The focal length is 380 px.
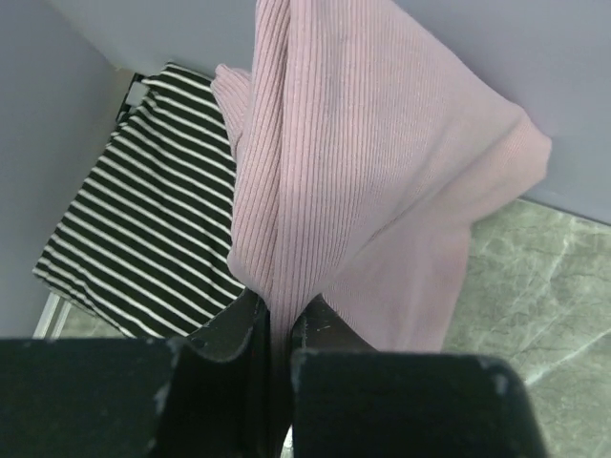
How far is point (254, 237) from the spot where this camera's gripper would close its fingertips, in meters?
0.047

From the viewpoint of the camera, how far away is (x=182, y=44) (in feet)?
0.831

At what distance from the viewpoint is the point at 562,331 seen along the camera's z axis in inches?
10.16

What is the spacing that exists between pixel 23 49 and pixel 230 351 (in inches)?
11.34

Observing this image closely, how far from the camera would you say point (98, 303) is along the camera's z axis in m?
0.269

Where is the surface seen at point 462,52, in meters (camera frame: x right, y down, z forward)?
(0.069, -0.077, 0.160)

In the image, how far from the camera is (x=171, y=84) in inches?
11.53

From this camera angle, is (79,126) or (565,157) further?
(79,126)

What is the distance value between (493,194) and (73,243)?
11.63 inches

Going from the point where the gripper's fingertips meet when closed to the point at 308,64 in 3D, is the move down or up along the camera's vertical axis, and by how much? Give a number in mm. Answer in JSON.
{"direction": "up", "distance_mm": 65}

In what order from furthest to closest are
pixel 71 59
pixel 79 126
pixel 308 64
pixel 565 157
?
pixel 79 126, pixel 71 59, pixel 565 157, pixel 308 64

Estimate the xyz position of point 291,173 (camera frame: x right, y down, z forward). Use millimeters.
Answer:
(-3, -16, 105)

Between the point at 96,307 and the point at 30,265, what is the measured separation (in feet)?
0.270

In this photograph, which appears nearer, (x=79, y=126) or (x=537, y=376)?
(x=537, y=376)

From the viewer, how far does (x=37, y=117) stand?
271 mm

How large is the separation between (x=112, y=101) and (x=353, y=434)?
37.5cm

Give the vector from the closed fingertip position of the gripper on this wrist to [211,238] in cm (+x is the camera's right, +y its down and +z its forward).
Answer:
(-6.1, -1.3, 11.9)

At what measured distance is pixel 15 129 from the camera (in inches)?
10.18

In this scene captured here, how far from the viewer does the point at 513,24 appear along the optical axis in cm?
13.5

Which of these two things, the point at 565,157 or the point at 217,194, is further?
the point at 217,194

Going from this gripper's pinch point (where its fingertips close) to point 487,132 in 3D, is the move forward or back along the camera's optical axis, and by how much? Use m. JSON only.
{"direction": "forward", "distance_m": 0.027}

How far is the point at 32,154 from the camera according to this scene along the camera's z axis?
277 millimetres

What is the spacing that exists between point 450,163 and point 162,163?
8.27 inches

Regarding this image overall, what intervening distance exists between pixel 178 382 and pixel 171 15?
250 millimetres

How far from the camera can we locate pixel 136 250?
272mm

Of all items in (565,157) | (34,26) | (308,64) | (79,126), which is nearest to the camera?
(308,64)

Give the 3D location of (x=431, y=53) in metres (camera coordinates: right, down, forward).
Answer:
(0.052, -0.072, 0.150)
